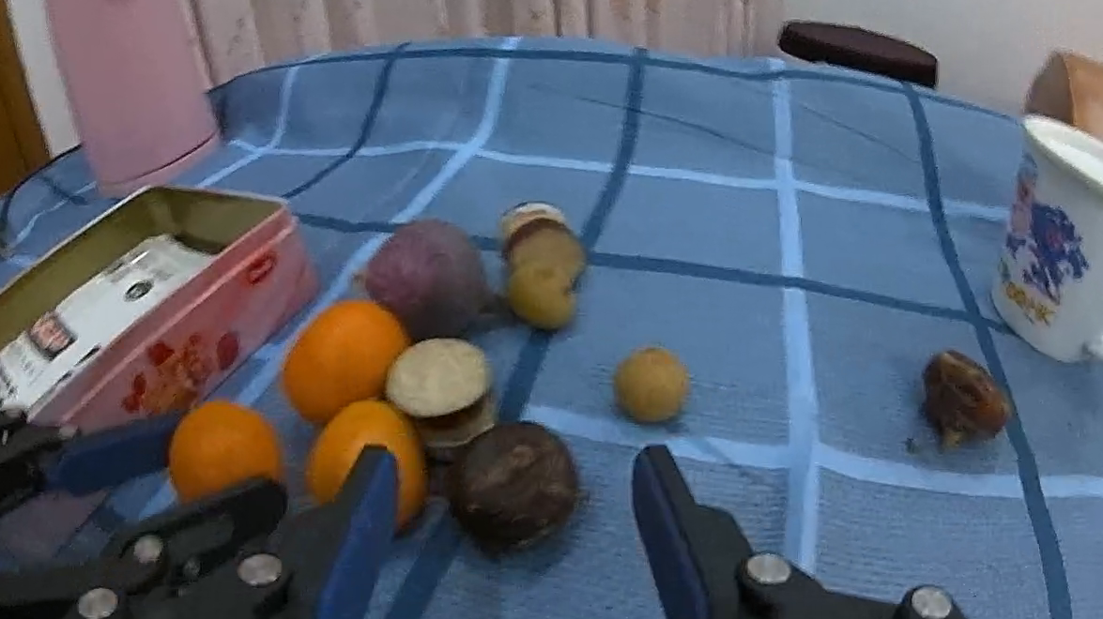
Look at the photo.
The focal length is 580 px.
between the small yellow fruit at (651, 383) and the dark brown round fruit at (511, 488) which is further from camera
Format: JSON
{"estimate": "small yellow fruit"}

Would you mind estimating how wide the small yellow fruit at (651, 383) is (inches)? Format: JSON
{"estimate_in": 1.0}

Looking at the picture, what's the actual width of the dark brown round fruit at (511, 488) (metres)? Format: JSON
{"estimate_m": 0.037}

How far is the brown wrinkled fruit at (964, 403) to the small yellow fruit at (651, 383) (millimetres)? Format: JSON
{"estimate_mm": 116}

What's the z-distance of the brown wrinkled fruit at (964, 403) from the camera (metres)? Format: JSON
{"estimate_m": 0.152}

